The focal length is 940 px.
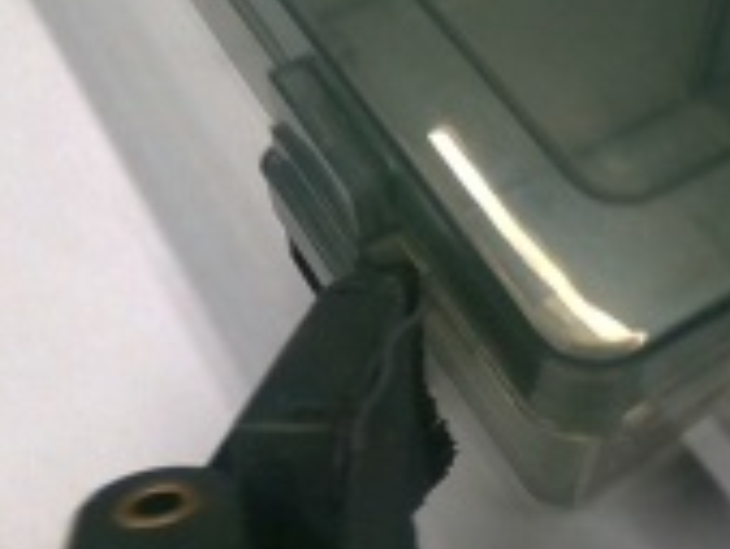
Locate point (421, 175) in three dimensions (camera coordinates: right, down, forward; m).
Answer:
(0.006, -0.010, 0.093)

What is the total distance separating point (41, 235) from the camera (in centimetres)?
15.0

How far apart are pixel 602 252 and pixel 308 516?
0.036 metres

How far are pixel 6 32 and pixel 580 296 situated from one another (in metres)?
0.129

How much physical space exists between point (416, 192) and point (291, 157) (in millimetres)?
16

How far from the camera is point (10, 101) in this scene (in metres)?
0.166

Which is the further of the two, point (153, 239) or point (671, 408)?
point (153, 239)

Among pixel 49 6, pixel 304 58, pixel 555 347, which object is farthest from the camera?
pixel 49 6

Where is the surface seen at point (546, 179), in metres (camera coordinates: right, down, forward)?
(0.018, -0.009, 0.090)

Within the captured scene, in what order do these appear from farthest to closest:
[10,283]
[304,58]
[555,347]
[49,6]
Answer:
[49,6] > [10,283] > [304,58] > [555,347]

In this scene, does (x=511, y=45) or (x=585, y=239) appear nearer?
(x=585, y=239)

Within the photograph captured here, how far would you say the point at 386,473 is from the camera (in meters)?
0.076

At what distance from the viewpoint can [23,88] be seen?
6.59 inches

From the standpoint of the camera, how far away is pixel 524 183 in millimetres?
90

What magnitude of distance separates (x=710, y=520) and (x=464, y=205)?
58mm

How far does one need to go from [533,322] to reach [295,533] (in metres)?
0.028

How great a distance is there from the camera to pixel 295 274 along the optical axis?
5.61 inches

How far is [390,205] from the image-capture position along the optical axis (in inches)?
3.92

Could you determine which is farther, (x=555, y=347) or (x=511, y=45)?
(x=511, y=45)

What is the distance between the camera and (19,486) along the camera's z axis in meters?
0.129

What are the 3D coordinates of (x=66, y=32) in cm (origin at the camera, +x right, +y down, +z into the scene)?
(-5.0, -4.2, 17.4)

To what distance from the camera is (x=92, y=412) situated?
133mm
